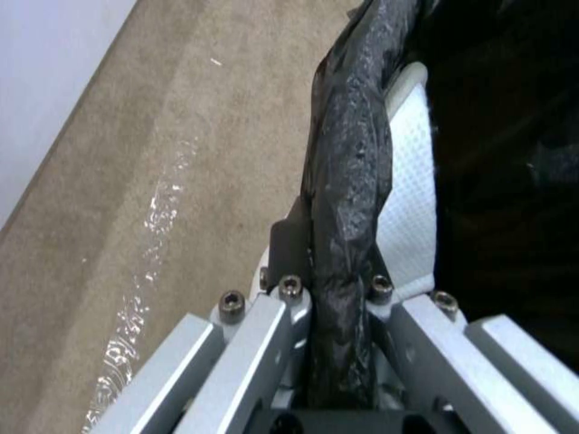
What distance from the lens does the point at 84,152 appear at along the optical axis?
0.55 metres

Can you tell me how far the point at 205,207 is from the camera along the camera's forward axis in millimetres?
577

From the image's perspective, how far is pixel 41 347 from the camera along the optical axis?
17.03 inches

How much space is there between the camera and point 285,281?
0.10m

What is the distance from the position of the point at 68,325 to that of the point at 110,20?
47.3cm

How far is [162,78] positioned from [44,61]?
0.717 ft

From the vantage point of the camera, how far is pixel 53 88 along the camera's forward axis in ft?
1.67

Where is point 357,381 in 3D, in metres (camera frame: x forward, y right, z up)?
(0.090, 0.021, -0.038)

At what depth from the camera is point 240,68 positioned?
2.403 feet

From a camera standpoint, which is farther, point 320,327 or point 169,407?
point 320,327

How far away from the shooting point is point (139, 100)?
0.63 m

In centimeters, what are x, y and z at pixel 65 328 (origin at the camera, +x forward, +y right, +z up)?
(44.8, -34.2, -13.0)

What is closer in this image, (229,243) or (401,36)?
(401,36)

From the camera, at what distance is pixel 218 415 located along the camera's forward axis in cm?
6.2

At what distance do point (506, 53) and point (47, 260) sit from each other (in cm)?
61.0

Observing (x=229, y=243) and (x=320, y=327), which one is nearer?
(x=320, y=327)

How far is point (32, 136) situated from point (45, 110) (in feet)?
0.13

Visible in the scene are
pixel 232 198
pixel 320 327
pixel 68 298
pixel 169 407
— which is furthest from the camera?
pixel 232 198

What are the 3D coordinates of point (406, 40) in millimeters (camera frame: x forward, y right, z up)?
(135, 54, 61)

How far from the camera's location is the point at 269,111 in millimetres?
706

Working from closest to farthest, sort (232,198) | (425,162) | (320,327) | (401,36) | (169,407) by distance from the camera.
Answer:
(169,407) → (320,327) → (401,36) → (425,162) → (232,198)

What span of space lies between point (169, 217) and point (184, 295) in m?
0.12
